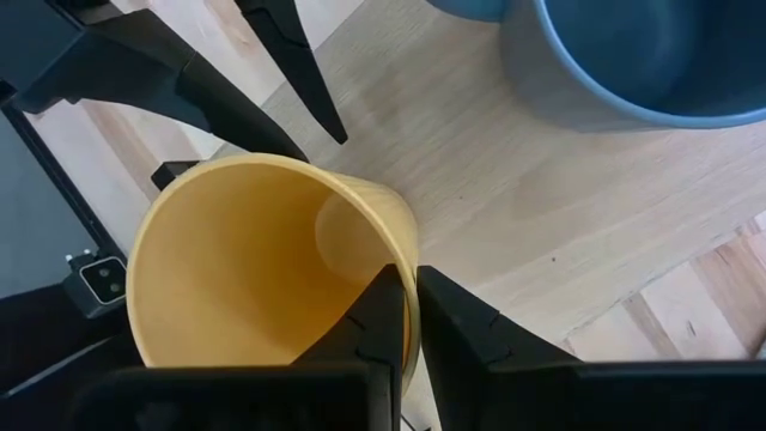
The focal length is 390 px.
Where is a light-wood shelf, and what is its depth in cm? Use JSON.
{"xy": [503, 204], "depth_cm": 19.6}
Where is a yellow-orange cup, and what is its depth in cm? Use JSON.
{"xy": [257, 269], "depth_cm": 15.2}
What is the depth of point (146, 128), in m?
0.385
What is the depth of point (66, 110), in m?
0.399
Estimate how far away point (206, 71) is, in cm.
11.7
